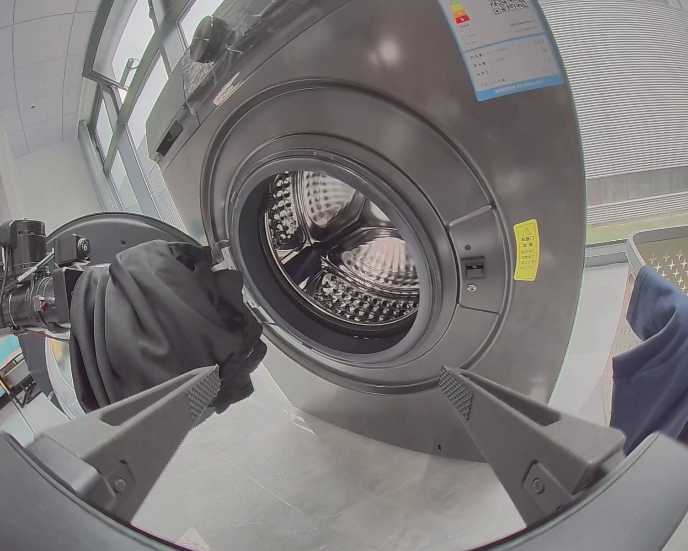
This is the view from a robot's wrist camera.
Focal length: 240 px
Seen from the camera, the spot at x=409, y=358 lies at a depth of 12 in.
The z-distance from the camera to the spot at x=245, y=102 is 8 in.
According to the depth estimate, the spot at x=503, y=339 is 9 in from the camera.
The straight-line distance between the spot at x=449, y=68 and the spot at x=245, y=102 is 8 in.
